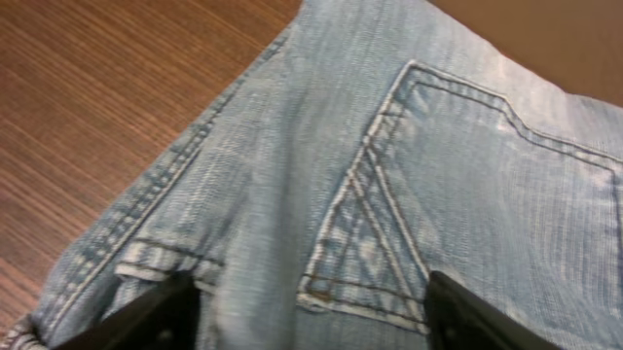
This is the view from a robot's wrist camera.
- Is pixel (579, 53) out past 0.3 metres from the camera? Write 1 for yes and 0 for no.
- 0
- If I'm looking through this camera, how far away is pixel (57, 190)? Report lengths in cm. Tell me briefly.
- In camera coordinates, pixel (57, 190) has a depth of 12.6 centimetres.
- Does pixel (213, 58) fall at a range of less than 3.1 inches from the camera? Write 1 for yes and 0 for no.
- 0
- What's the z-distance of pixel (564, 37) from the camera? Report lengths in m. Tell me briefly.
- Pixel (564, 37) is at a depth of 0.196 metres.
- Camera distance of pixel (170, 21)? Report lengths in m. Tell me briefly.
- The estimated depth of pixel (170, 21) from the camera is 0.179 metres.
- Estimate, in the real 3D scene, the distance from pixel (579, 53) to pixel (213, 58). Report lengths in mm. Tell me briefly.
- Measured in 3D, the distance from pixel (579, 53) to pixel (213, 58) is 225 millimetres.
